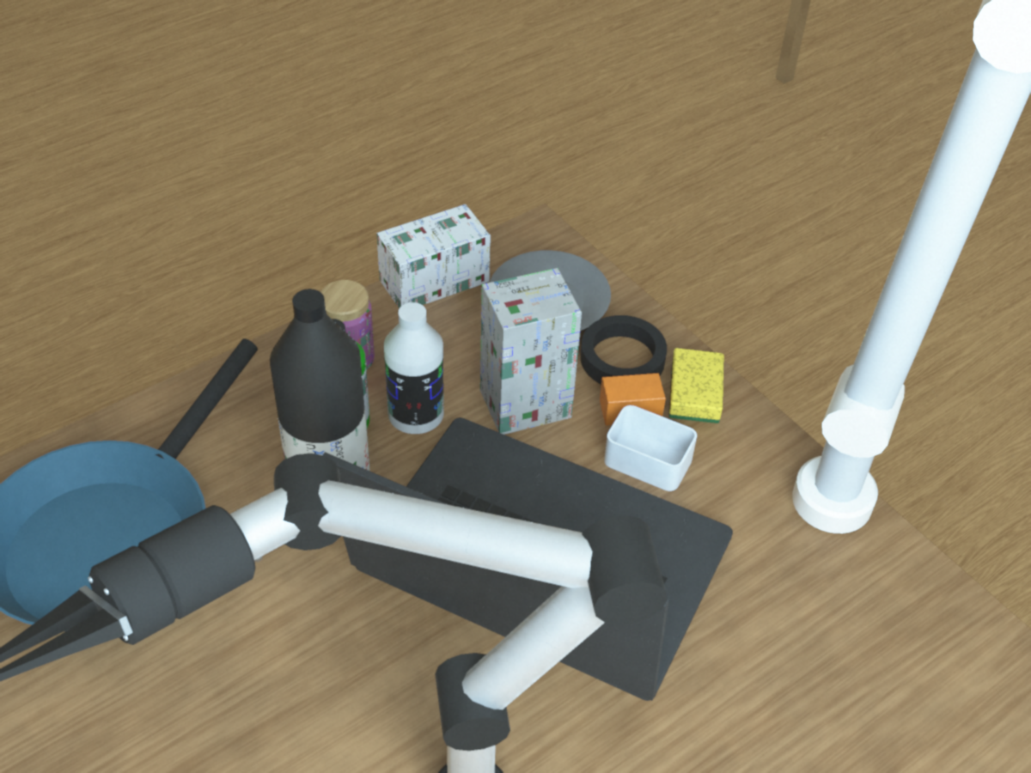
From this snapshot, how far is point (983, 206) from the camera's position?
3101 mm

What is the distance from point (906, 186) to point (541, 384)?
1.936 m

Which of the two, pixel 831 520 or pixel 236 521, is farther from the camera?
pixel 831 520

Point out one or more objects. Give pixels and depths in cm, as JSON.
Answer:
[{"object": "box", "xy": [528, 349], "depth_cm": 144.3}, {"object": "bottle", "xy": [414, 372], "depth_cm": 145.5}]

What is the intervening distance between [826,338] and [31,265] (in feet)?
5.618

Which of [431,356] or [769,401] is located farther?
[769,401]

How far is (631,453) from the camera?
147.3 cm

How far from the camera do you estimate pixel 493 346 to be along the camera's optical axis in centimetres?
146.5

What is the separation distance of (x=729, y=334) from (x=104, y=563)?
6.442 ft

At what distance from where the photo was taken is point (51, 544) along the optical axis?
140.8 centimetres

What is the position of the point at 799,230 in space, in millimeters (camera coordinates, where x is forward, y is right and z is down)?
(3022, 648, -356)

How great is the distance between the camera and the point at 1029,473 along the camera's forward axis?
2561mm

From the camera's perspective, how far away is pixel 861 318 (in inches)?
111.64

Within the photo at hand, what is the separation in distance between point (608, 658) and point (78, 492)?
2.022 ft

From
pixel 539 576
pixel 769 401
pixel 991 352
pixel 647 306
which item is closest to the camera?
pixel 539 576

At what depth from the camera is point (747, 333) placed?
2.793 meters

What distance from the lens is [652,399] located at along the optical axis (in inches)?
60.06

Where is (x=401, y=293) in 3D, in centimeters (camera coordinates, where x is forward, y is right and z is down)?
(164.1, -14.1, -11.6)
